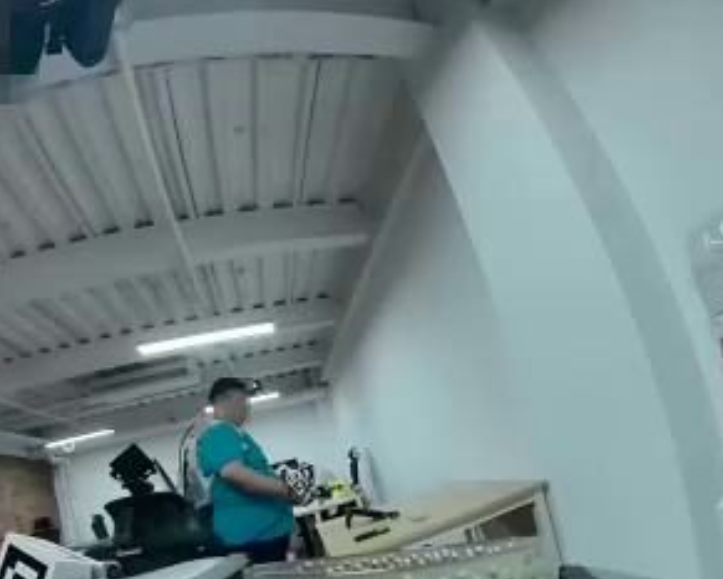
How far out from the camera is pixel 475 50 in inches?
50.25

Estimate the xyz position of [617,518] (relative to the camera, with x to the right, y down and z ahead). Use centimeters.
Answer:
(72.3, 61.4, 77.4)

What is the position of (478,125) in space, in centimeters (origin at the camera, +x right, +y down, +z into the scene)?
(40.1, -60.5, 132.1)

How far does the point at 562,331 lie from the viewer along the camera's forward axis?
1010 mm

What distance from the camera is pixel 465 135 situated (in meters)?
1.398

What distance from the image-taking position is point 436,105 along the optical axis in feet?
5.186

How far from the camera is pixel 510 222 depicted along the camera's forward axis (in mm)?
1210

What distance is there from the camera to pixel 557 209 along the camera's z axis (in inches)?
39.50

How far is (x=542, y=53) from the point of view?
1271 millimetres

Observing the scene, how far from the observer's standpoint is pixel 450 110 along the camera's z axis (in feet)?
4.838

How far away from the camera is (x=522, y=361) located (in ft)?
3.896

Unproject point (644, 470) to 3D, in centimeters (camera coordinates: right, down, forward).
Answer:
(72.3, 42.9, 71.5)
